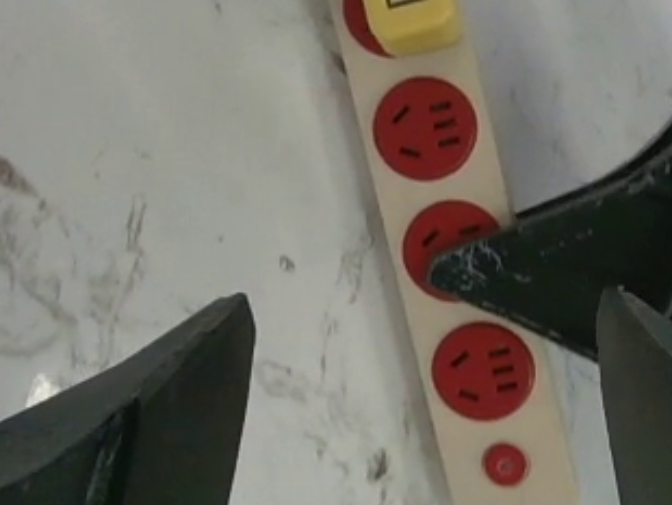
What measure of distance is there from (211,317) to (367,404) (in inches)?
7.68

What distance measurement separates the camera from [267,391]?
0.30 metres

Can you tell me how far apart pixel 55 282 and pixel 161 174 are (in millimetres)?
48

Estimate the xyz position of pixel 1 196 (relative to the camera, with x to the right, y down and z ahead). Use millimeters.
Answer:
(-96, -17, 256)

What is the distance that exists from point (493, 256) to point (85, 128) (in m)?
0.14

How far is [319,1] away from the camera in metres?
0.32

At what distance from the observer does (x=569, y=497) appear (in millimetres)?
304

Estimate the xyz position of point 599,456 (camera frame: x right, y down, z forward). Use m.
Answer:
(0.123, 0.096, 0.391)

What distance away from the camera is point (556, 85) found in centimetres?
39.3

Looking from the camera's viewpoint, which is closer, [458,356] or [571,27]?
[458,356]

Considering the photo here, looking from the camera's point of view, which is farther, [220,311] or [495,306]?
[495,306]

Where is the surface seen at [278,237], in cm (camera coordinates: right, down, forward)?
(-2.0, -0.6, 30.5)

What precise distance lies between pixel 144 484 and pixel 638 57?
40.1cm

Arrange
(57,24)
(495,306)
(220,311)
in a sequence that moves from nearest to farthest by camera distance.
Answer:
(220,311), (57,24), (495,306)

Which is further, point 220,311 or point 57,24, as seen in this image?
point 57,24

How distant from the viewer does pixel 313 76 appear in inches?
12.49

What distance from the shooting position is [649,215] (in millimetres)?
269

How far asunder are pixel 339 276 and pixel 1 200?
118 millimetres

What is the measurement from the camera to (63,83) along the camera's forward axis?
0.27 meters

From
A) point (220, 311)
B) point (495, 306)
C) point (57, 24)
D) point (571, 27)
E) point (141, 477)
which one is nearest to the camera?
point (141, 477)

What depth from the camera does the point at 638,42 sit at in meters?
0.43

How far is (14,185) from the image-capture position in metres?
0.26

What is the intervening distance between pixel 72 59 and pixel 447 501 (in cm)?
21.4
